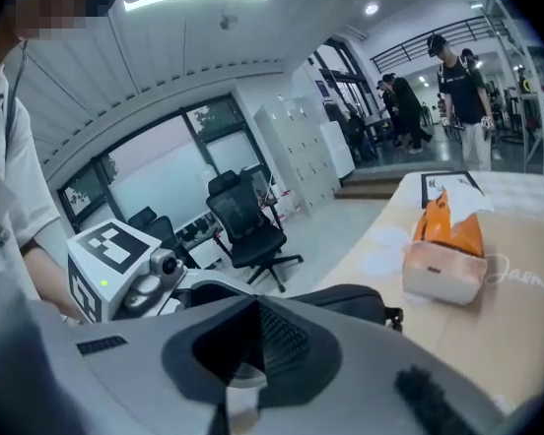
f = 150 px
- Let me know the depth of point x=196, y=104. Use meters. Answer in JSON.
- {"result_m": 2.03}
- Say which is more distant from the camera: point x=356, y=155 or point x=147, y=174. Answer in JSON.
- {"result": "point x=356, y=155"}
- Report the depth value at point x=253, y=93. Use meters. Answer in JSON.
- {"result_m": 2.15}
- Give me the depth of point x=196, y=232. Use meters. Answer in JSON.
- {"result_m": 2.36}
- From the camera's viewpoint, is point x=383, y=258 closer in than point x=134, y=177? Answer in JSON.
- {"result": true}
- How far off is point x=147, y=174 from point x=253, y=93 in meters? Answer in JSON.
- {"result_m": 2.26}
